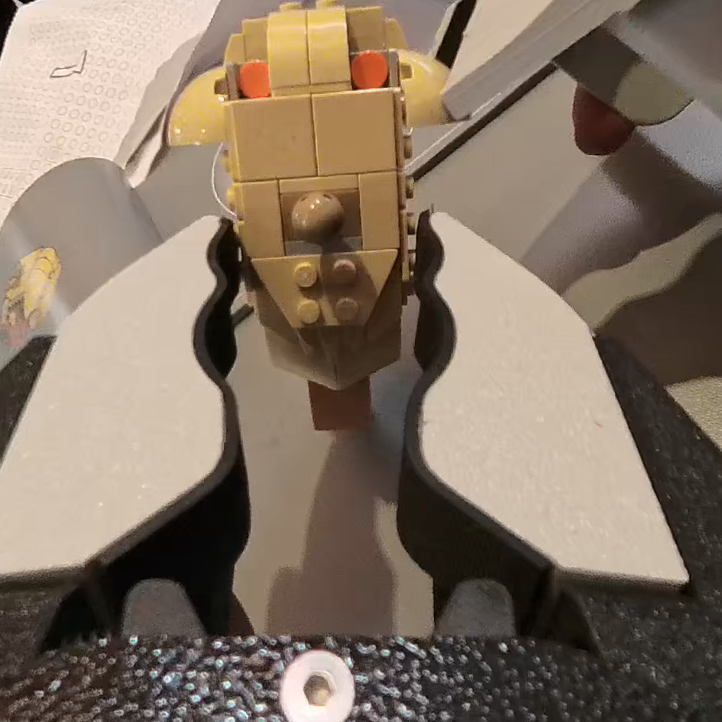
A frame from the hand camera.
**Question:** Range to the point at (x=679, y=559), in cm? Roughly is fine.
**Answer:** 7 centimeters

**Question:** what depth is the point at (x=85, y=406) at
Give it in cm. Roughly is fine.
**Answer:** 8 centimeters

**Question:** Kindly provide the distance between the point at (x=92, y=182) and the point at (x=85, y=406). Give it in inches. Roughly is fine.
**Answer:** 9 inches

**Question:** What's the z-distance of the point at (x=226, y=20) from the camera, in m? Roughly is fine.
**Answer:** 0.33 meters

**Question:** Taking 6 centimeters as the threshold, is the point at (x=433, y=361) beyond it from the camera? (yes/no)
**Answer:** yes

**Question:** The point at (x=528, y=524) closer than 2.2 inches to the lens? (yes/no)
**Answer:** no

